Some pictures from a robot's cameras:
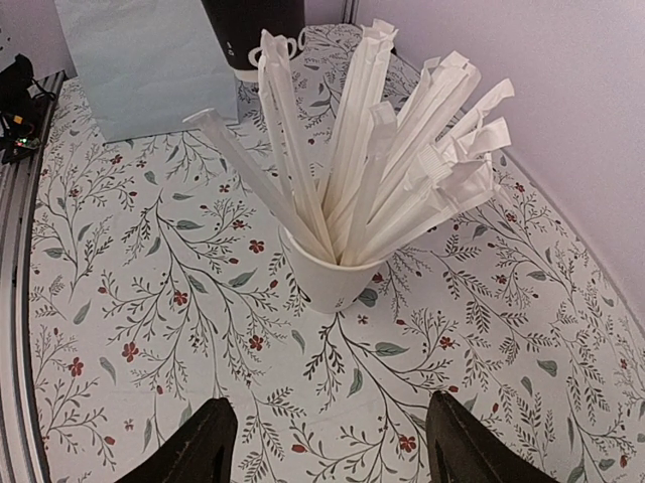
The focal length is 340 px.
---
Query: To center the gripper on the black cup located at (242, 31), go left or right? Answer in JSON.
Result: {"answer": "left"}
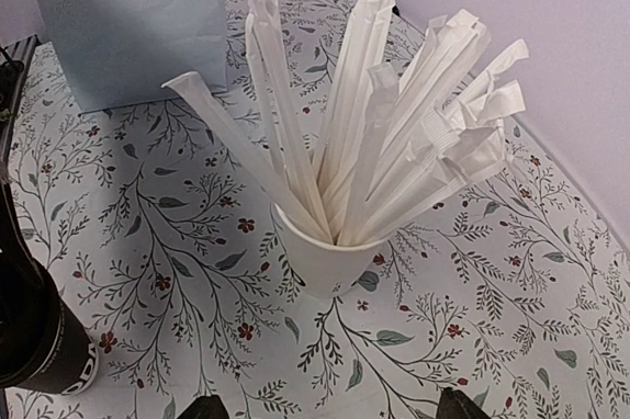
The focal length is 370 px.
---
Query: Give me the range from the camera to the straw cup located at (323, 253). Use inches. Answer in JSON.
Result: {"answer_in": 9}
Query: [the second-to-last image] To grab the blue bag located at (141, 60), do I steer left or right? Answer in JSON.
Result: {"answer": "left"}
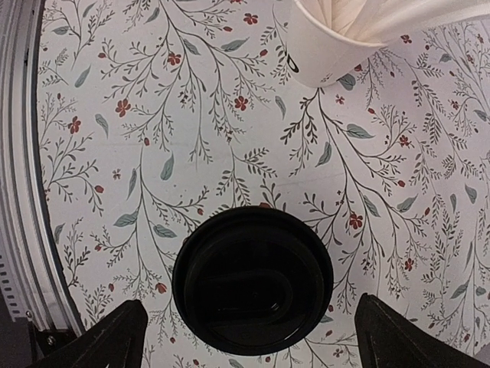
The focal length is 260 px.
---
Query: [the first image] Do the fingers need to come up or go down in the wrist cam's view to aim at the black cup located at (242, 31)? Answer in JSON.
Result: {"answer": "up"}
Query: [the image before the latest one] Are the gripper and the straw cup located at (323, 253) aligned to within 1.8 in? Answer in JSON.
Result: {"answer": true}
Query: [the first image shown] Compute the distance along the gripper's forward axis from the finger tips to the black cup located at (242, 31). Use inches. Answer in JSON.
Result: {"answer_in": 7}
